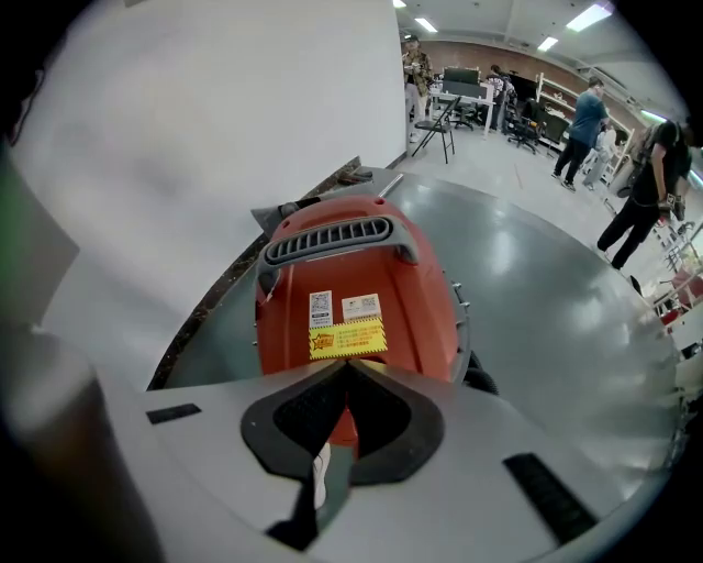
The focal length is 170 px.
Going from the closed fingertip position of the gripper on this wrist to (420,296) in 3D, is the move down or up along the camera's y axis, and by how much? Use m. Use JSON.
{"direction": "up", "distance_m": 0.038}

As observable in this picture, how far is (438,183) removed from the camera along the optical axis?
905mm

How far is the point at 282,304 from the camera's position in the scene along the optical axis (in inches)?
5.91

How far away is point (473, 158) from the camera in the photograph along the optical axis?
66.00 inches

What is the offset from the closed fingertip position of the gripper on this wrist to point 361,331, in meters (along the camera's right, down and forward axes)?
(0.014, -0.011, 0.023)

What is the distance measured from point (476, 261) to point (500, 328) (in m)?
0.280

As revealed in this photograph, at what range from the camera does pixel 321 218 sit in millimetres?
180

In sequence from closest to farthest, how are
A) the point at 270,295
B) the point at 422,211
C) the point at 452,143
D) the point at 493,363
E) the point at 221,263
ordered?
the point at 270,295
the point at 493,363
the point at 221,263
the point at 422,211
the point at 452,143

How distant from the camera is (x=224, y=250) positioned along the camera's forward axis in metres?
0.655

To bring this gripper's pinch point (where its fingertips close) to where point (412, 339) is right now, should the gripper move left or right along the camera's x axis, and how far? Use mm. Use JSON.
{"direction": "right", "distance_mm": 53}

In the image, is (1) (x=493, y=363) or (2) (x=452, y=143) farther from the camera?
(2) (x=452, y=143)

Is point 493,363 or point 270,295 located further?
point 493,363

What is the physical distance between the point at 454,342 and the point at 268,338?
0.179 meters

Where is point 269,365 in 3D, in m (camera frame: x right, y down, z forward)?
(-0.081, 0.084, 0.140)

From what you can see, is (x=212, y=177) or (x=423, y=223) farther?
(x=423, y=223)

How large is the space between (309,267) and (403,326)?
0.102m

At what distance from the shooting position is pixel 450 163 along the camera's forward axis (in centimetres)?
164.0

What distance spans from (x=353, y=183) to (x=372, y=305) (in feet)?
3.563

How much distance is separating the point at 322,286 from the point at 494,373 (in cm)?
59.4

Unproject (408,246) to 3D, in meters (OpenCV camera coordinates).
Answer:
(0.047, -0.027, 0.137)

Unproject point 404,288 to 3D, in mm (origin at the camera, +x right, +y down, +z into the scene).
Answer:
(43, 8, 136)

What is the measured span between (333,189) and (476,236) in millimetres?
896

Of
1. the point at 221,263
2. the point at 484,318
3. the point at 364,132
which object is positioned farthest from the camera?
the point at 364,132

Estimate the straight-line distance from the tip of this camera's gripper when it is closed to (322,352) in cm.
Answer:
2.9

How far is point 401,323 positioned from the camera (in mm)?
126

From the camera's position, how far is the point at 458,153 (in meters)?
1.787

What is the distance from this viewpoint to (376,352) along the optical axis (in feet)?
0.399
